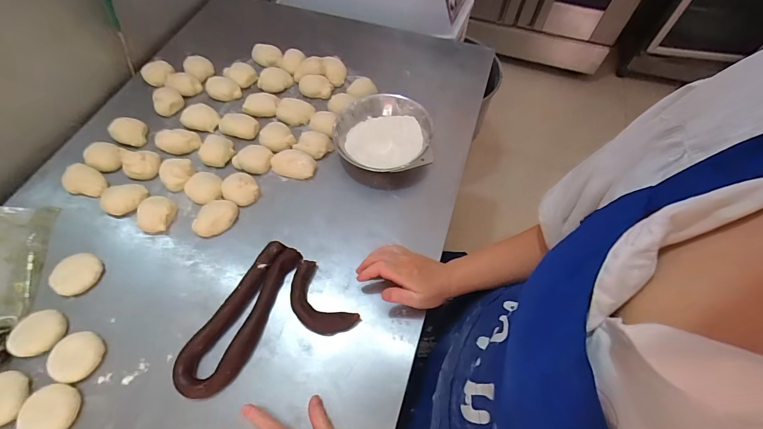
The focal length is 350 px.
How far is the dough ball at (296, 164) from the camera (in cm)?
66.7
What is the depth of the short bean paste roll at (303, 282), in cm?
54.7
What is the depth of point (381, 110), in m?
0.66
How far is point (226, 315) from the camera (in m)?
0.52
